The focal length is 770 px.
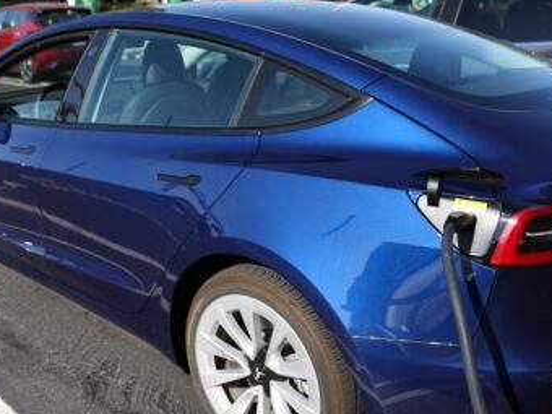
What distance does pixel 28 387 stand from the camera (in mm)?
3227

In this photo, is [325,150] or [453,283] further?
[325,150]

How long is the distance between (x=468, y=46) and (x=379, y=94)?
886mm

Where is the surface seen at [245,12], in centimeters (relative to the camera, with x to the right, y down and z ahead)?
(-12, -78, 311)

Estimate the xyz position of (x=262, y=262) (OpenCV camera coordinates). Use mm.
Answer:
(-44, 173, 2423)

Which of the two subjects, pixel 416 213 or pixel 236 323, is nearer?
pixel 416 213

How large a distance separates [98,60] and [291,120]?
119 centimetres

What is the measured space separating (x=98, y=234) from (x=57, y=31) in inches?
42.6

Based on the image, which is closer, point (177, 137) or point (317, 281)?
point (317, 281)

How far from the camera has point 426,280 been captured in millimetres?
2102

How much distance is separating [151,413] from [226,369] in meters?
0.49

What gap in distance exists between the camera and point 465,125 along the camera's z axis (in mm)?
2286

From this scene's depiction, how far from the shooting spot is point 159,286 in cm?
285

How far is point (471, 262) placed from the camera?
207 centimetres

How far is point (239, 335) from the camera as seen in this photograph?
2.62 metres

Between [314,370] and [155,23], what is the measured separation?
1611 mm

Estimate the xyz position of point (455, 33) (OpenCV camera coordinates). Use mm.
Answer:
(745, -723, 3268)

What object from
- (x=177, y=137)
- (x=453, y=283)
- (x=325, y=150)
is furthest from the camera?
(x=177, y=137)

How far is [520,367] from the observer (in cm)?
209

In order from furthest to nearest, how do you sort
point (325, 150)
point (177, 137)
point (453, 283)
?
1. point (177, 137)
2. point (325, 150)
3. point (453, 283)

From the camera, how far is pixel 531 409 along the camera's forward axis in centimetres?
215

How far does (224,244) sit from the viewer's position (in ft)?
8.30

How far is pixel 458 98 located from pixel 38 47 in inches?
87.2
